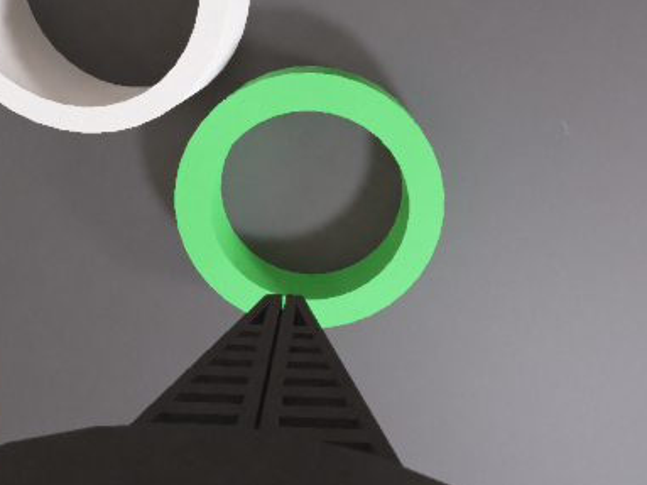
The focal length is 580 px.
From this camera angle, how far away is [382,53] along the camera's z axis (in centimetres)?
21.9

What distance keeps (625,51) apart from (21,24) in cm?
22.4

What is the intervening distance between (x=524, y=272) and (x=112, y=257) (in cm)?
18.1

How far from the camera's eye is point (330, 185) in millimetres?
239

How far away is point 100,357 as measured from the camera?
10.75 inches

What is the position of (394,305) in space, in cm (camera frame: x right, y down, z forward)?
(3.2, 2.8, 26.0)

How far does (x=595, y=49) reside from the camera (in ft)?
0.71

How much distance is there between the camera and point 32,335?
0.883 feet

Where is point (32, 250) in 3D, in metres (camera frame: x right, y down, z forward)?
(-0.127, 0.004, 0.253)

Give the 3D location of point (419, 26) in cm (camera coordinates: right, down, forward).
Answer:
(3.6, -8.1, 21.5)

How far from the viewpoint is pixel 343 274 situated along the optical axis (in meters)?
0.25

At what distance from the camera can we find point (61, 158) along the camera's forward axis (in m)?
0.24

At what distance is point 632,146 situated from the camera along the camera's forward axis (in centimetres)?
23.1

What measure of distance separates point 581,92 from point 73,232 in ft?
0.71

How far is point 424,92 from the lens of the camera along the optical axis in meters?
0.22
